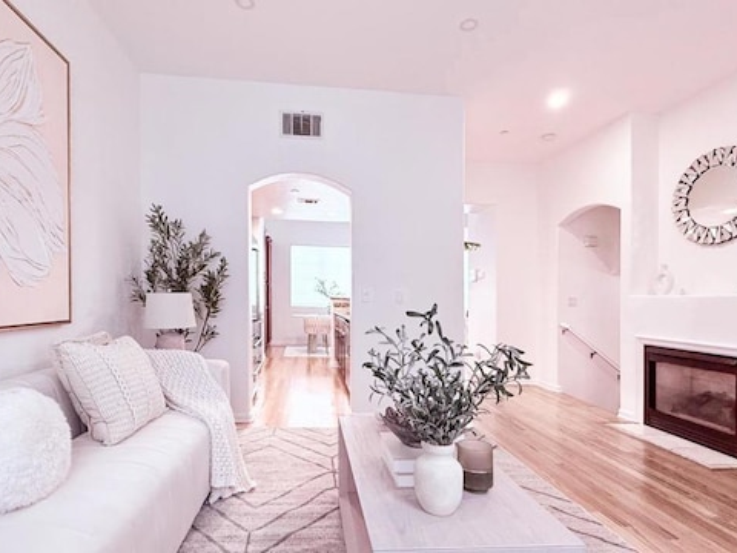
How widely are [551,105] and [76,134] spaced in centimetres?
377

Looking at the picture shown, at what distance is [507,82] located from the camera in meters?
3.80

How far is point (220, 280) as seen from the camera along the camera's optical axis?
3.54 m

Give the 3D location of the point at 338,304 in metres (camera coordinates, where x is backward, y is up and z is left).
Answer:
(-7.96, -0.49, 0.53)

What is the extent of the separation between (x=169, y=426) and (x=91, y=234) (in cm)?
138

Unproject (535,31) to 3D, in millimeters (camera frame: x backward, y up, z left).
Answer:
(-3068, 1609, -1090)

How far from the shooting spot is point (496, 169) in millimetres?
5806

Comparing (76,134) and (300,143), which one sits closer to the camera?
(76,134)

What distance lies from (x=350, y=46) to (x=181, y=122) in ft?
4.96

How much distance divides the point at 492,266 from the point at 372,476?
4565mm

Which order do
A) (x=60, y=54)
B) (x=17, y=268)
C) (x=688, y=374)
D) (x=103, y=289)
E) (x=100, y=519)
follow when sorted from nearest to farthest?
(x=100, y=519)
(x=17, y=268)
(x=60, y=54)
(x=103, y=289)
(x=688, y=374)

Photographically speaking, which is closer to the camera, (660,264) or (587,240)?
(660,264)

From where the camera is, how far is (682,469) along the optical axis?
10.1 feet

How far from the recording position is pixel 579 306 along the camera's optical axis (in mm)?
5476

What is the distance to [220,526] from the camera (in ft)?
7.01

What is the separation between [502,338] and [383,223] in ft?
8.54

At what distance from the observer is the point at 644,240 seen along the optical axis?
14.2 feet

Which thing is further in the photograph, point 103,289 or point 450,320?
point 450,320

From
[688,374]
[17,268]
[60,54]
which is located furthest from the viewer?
[688,374]

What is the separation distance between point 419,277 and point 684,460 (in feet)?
7.45

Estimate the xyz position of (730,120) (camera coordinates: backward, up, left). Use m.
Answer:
(-3.70, 1.22, -2.81)

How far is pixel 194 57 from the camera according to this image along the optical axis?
3.40m

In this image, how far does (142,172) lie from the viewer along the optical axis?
362 centimetres
